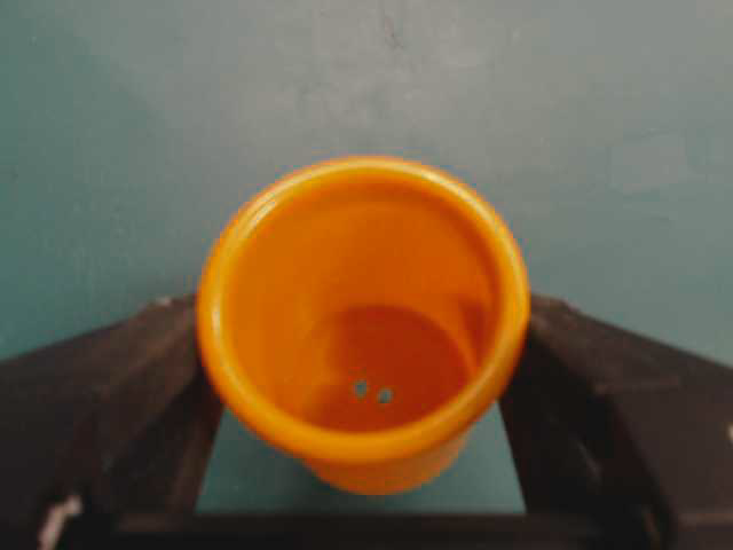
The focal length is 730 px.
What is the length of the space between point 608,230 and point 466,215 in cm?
10.2

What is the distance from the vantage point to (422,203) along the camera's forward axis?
0.141 m

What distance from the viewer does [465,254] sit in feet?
0.463

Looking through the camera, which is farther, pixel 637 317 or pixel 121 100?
pixel 121 100

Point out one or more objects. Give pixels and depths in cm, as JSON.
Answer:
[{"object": "cup", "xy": [361, 309], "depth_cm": 16.3}]

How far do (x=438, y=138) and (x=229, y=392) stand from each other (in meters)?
0.140

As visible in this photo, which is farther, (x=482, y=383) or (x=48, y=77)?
(x=48, y=77)

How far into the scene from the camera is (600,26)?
0.250 metres

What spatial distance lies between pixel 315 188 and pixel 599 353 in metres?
0.064

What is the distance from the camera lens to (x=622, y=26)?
0.249 metres

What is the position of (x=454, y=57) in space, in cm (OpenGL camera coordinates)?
(3.4, 7.2, -24.7)

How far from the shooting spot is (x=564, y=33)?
0.249 metres

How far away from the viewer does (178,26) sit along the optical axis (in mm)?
261

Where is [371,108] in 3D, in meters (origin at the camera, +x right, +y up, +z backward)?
(0.006, 0.053, -0.240)

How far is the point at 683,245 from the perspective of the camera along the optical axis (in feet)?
0.712

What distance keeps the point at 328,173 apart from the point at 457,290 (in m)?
0.037

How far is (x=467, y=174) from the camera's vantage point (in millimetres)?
228

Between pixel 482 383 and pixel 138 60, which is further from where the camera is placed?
pixel 138 60
